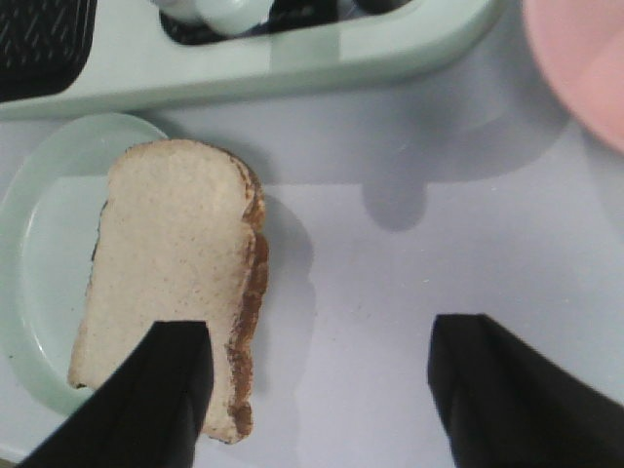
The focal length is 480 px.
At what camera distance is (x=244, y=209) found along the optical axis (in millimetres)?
224

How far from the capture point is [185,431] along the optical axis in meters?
0.087

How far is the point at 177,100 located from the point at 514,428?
8.70 inches

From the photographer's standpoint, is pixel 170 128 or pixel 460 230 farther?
pixel 170 128

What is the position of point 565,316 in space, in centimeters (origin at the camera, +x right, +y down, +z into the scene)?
(10.5, 3.8, 19.7)

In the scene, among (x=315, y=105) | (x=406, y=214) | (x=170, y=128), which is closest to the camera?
(x=406, y=214)

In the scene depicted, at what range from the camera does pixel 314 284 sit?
0.248 m

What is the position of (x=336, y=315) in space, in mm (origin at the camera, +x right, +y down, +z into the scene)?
(14, 47, 241)

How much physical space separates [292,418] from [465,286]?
110 mm

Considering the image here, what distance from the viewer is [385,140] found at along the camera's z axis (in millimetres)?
241

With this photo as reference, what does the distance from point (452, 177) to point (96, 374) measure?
20.9 centimetres

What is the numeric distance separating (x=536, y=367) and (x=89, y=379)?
242 millimetres

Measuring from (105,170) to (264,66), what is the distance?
16.2cm

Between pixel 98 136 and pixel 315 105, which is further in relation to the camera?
pixel 98 136

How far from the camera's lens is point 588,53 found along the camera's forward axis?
18.5cm

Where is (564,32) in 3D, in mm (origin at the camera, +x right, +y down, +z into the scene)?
(87, -65, 166)

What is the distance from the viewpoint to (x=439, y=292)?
221 millimetres

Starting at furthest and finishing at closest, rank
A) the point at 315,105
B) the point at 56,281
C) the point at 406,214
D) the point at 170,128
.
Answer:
1. the point at 56,281
2. the point at 170,128
3. the point at 315,105
4. the point at 406,214

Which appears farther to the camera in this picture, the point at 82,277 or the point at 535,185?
the point at 82,277

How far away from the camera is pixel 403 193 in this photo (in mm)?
234

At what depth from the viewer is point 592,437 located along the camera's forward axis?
0.065m

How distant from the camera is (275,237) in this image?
262 mm

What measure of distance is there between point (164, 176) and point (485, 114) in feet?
0.522
